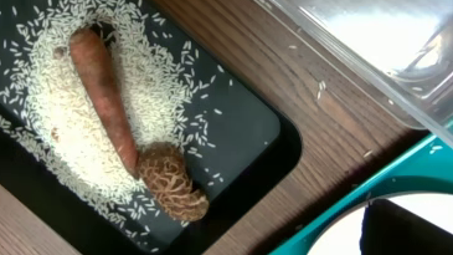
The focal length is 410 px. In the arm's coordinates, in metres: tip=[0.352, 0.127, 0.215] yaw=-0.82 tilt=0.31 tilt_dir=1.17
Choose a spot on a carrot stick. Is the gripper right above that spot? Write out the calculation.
Carrot stick: pixel (91, 59)
Spot straight below the gripper: (207, 68)
Gap right in the image ~ -0.084 m
Gap up in the image ~ 0.008 m
Image right, in the arm's axes = (cos(yaw), sin(yaw)) = (cos(-0.82), sin(-0.82)) = (0.682, -0.731)
Image up, in the arm's axes = (-sin(yaw), cos(yaw)) = (0.731, 0.682)
Move = gap right * image right + gap up * image up = -0.084 * (0.682, -0.731) + 0.008 * (0.731, 0.682) = (-0.051, 0.067) m
Goal = tip + move = (0.352, 0.127) + (-0.051, 0.067) = (0.301, 0.194) m
Distance to move = sqrt((-0.051)**2 + 0.067**2) = 0.084 m
Lined up (within 0.02 m)? 0.084 >= 0.02, so no
